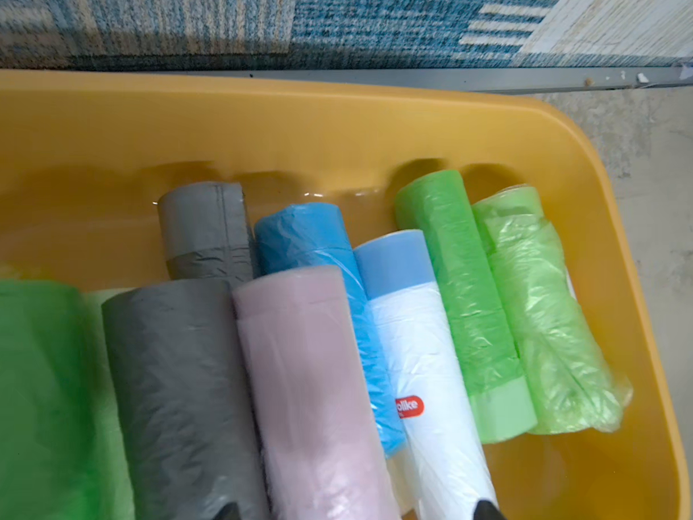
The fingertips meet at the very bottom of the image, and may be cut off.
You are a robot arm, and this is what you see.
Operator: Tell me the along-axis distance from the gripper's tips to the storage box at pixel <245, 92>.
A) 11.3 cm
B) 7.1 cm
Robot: A)
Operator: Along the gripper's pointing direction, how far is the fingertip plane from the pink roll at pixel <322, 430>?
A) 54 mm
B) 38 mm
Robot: B)
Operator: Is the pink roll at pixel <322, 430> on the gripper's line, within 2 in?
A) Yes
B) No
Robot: A)
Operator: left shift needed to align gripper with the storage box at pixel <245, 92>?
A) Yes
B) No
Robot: A)
